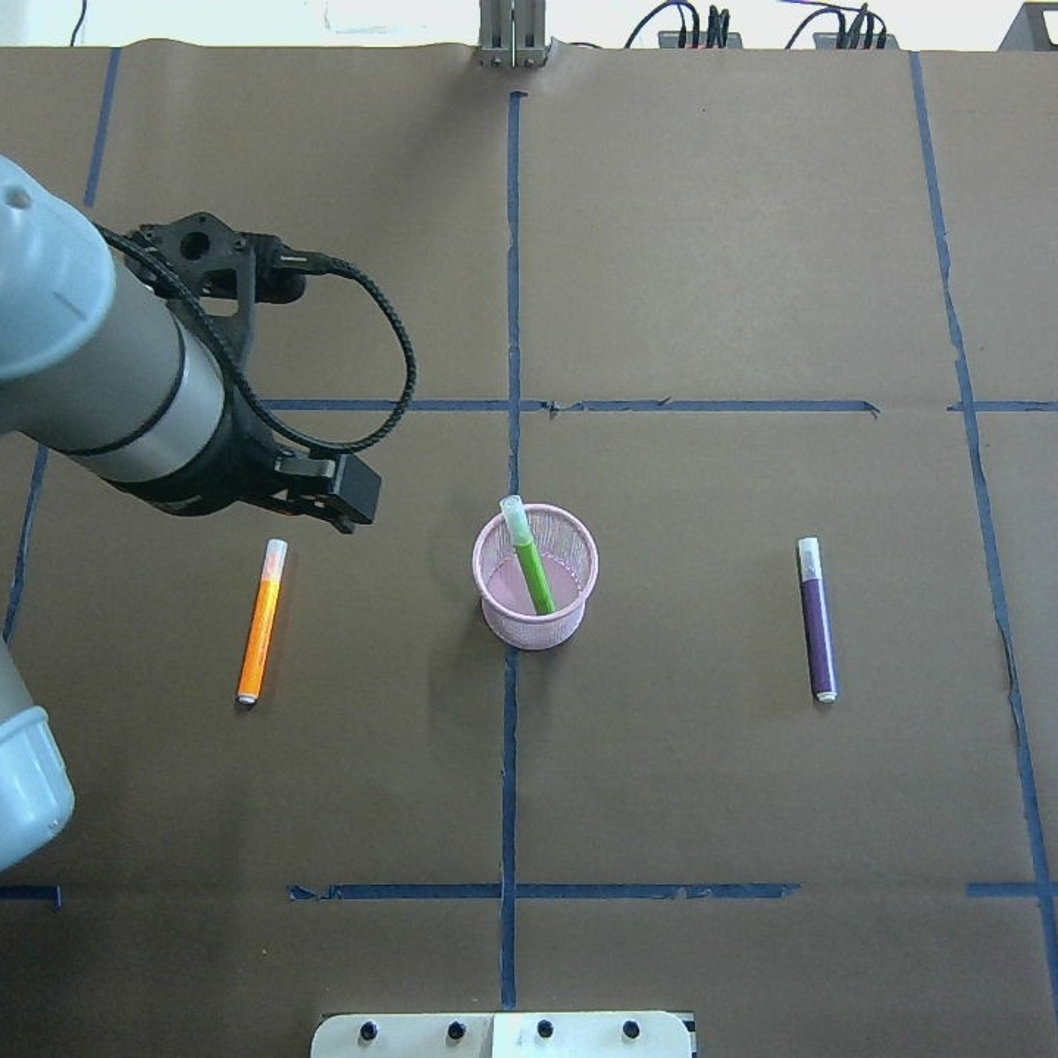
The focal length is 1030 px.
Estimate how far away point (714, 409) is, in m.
0.896
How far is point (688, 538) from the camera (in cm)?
85.6
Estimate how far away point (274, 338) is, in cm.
91.6
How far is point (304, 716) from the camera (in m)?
0.801
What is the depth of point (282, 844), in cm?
76.6
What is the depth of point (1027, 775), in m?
0.789
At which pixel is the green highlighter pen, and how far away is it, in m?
(513, 512), 0.751 m
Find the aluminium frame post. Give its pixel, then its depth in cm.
(512, 33), 99.2 cm
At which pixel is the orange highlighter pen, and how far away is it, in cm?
(274, 560), 84.1 cm
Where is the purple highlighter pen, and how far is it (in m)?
(819, 629), 0.818 m
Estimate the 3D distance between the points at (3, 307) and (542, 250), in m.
0.683
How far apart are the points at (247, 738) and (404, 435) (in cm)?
28.2
